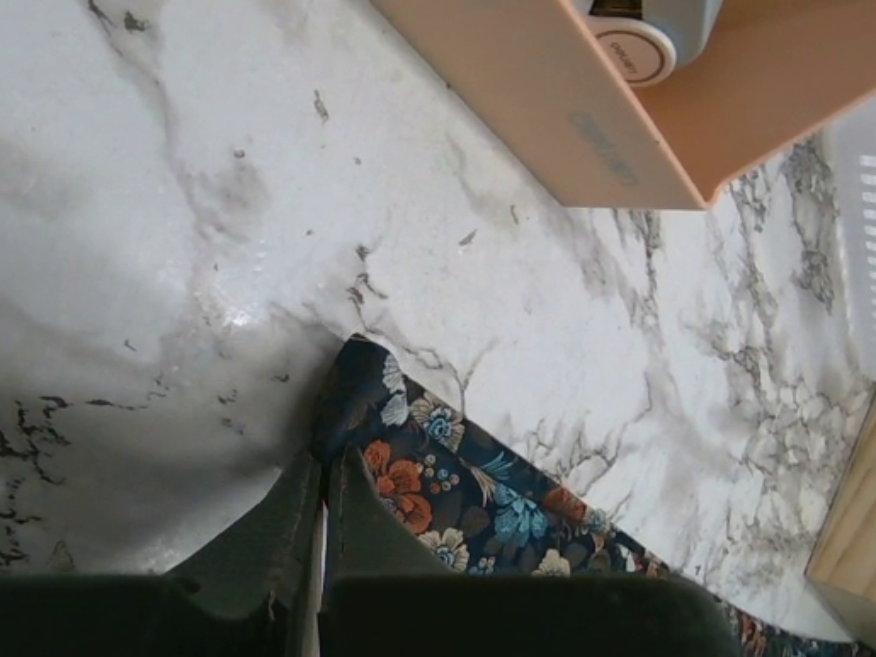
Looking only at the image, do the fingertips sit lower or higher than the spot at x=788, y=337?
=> In the image, the fingertips appear lower than the spot at x=788, y=337.
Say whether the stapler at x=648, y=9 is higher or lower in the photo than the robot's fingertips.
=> In the photo, the stapler at x=648, y=9 appears higher than the robot's fingertips.
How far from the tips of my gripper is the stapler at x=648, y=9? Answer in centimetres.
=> Distance from the fingertips to the stapler at x=648, y=9: 13.3 cm.
